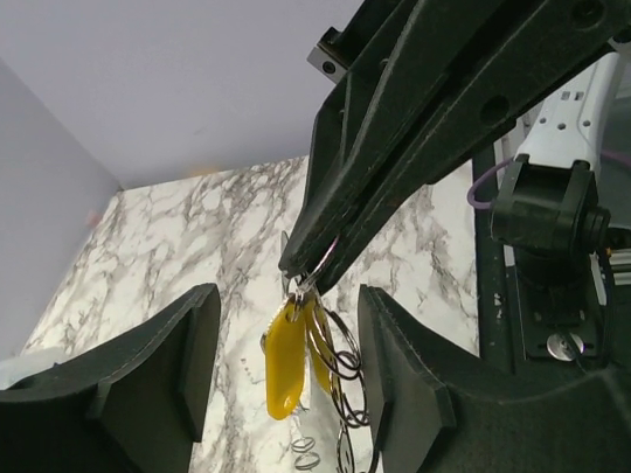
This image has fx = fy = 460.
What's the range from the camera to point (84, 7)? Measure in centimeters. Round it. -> I'd estimate 67 cm.
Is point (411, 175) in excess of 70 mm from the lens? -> yes
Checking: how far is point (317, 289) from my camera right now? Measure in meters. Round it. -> It's about 0.16 m away.
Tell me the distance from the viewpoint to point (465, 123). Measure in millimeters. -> That's 140 mm.
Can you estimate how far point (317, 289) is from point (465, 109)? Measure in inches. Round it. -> Estimated: 3 in.
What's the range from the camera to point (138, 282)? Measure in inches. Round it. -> I'd estimate 29 in.
